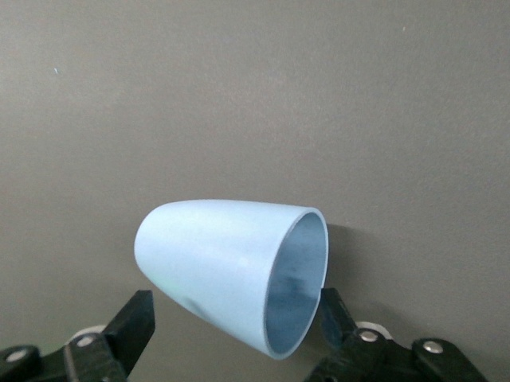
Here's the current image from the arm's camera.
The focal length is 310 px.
How should I move — left/right, up/down — so the gripper aims at the cup at column 216, row 263?
left: 9 millimetres; up: 31 millimetres
How far back from the lens is the cup at column 216, row 263?
147 millimetres
